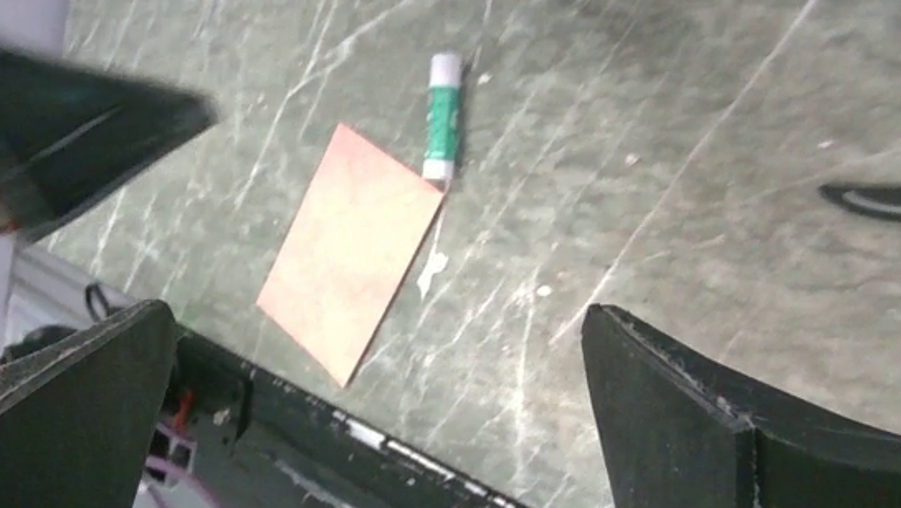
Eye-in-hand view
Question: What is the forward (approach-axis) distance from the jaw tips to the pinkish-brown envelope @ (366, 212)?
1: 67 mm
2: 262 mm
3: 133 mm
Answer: 2: 262 mm

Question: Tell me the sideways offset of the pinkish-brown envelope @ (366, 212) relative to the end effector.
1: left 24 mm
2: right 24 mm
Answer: 1: left 24 mm

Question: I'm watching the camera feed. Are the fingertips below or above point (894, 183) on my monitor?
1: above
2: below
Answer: 2: below

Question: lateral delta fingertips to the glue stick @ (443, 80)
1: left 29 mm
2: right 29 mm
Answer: 2: right 29 mm

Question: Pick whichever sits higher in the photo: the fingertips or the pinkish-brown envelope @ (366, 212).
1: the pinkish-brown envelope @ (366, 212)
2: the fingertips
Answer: 1: the pinkish-brown envelope @ (366, 212)

